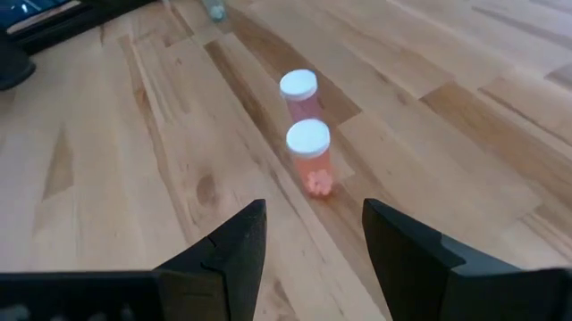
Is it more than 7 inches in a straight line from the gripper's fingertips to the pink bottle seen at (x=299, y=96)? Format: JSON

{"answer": false}

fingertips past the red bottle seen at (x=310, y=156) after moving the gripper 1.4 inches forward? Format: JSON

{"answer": false}

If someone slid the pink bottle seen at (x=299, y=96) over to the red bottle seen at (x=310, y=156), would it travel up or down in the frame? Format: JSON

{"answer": "down"}

